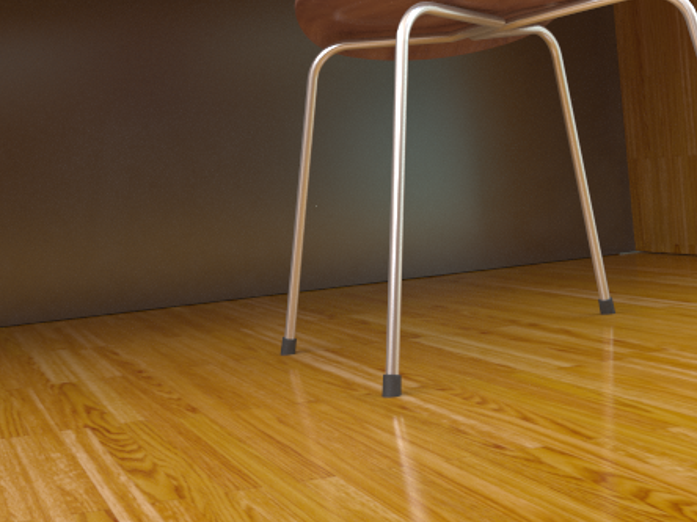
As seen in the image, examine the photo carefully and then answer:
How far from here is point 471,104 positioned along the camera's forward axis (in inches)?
98.4

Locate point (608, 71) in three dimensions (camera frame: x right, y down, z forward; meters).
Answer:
(0.46, -0.34, 2.58)

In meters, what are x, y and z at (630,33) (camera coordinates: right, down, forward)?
(0.49, -0.40, 2.53)

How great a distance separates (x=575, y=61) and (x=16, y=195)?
1.03 metres

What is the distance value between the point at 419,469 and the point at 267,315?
1111 millimetres

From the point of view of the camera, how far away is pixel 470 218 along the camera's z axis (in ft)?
8.23

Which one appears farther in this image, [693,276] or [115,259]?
[115,259]

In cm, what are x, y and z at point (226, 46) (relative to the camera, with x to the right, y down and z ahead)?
(-21, -37, 236)

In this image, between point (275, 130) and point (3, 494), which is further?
point (275, 130)

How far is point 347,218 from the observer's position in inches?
96.1

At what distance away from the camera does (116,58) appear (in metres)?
2.30

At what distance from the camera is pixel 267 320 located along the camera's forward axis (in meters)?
2.02

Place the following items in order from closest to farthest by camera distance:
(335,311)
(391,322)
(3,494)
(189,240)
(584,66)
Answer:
(3,494)
(391,322)
(335,311)
(189,240)
(584,66)

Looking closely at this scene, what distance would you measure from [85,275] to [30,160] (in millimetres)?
213

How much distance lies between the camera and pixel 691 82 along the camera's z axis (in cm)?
237

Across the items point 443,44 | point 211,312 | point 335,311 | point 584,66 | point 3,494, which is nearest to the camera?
point 3,494

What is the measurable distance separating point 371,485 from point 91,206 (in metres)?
1.44

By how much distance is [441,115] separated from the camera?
97.9 inches

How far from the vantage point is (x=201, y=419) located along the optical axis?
1.25 metres

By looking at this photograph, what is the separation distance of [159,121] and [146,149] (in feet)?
0.17

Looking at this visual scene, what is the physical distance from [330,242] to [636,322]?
0.86m

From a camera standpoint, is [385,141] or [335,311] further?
[385,141]

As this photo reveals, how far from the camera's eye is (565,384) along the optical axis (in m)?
1.28
